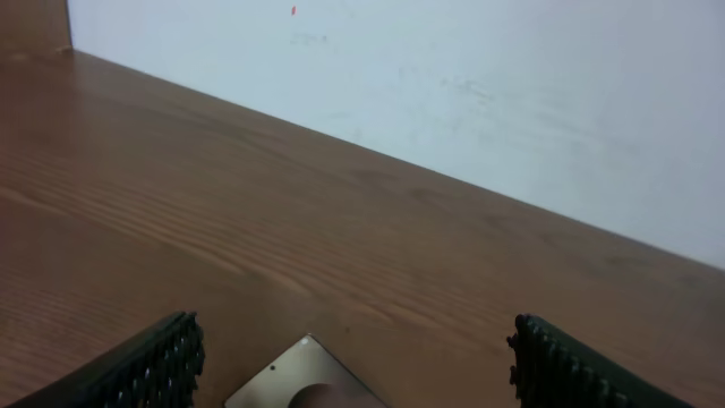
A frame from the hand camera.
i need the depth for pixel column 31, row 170 Close to 34.2 centimeters.
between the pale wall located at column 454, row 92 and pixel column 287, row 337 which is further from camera Farther: the pale wall located at column 454, row 92
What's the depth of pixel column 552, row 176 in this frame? I'd say 60.9 centimeters.
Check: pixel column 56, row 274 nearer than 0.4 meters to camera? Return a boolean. true
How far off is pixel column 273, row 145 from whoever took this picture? Roughly 52.9 centimeters from the viewpoint.
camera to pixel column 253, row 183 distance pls About 43.7 centimeters.
